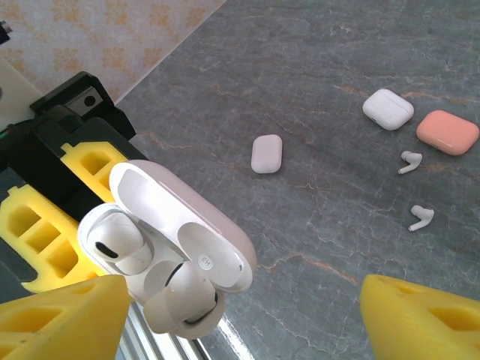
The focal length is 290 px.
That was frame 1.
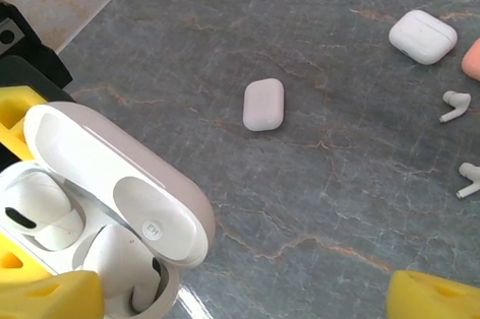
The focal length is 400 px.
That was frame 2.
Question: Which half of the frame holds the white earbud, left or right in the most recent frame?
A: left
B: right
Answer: B

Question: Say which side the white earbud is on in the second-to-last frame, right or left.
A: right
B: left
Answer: B

